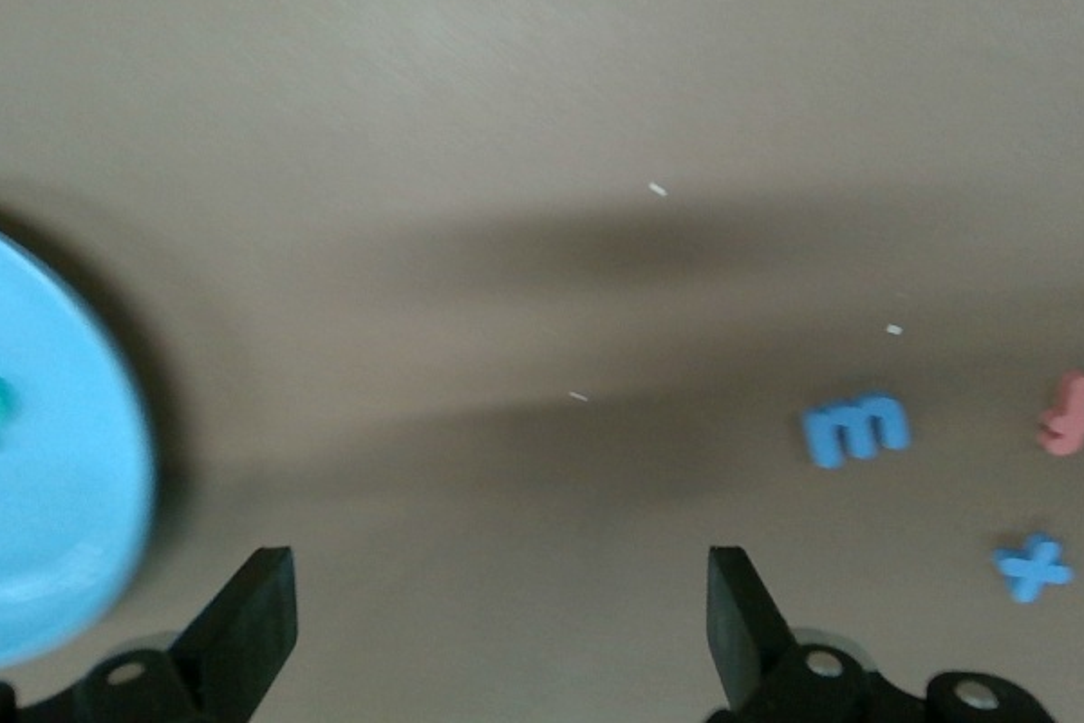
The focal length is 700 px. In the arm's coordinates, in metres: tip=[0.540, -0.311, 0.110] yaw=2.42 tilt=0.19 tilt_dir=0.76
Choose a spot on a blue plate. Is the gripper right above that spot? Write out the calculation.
Blue plate: at (58, 447)
Spot straight below the gripper: (525, 373)
Offset right in the picture ~ -0.186 m
Offset up in the picture ~ -0.024 m
Picture right, in the arm's axes = (cos(yaw), sin(yaw)) = (cos(2.42), sin(2.42)) = (-0.751, 0.661)
Picture up, in the arm's axes = (-sin(yaw), cos(yaw)) = (-0.661, -0.751)
Move = offset right * picture right + offset up * picture up = -0.186 * (-0.751, 0.661) + (-0.024) * (-0.661, -0.751) = (0.156, -0.105) m
Target = tip + move = (0.540, -0.311) + (0.156, -0.105) = (0.696, -0.416) m
Distance to move = sqrt(0.156**2 + (-0.105)**2) = 0.188 m
Lined up (within 0.02 m)? 0.188 >= 0.02, so no
